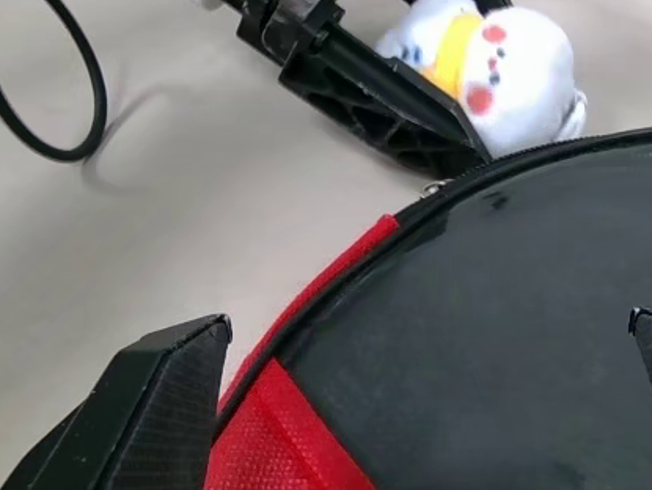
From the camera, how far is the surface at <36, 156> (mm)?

Around 271mm.

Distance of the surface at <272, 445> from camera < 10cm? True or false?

False.

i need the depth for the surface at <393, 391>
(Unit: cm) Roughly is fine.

Around 15cm.

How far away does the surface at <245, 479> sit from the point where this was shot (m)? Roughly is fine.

Around 0.13m.

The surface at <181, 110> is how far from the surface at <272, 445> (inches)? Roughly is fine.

Around 7in.

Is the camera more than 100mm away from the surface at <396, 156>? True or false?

True.

